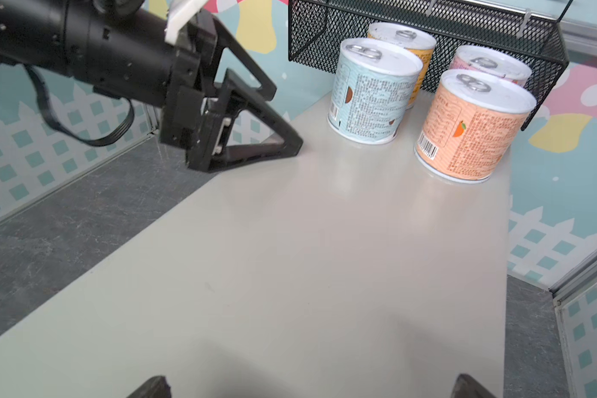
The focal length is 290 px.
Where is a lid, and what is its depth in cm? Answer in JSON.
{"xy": [485, 90], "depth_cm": 24.0}
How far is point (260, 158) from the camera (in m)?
0.23
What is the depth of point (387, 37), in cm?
30.4
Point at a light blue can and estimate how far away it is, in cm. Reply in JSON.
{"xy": [379, 68], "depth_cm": 23.5}
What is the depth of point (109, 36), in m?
0.18
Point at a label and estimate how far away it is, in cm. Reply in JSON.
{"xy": [468, 133], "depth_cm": 22.9}
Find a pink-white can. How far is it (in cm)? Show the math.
Pixel: (485, 59)
Endpoints: (455, 55), (531, 73)
Span in pixels = √((531 - 455)² + (73 - 55)²) = 78 px
True span ≈ 7.5 cm
Depth = focal length · true span / span in pixels = 290 · 7.5 / 78 = 27.9 cm
